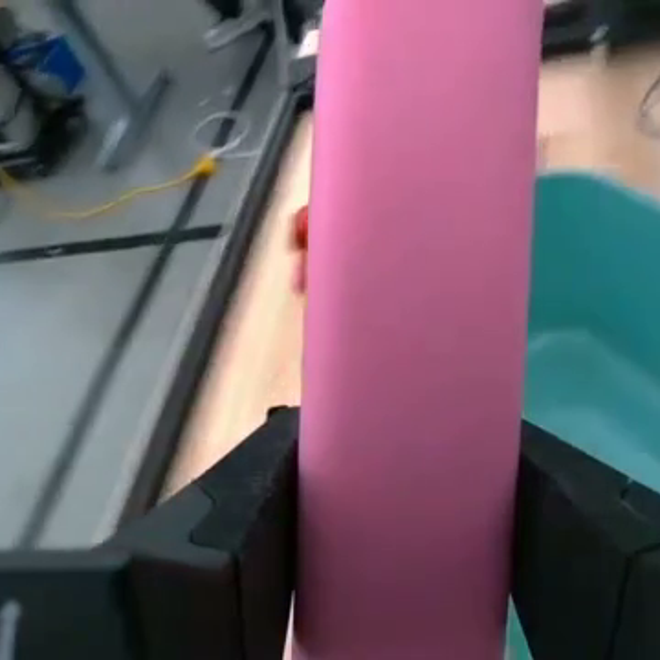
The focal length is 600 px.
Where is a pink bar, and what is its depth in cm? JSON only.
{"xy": [424, 147], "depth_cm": 7.4}
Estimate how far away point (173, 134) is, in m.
2.585
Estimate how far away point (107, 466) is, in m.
1.593
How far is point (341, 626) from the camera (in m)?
0.077
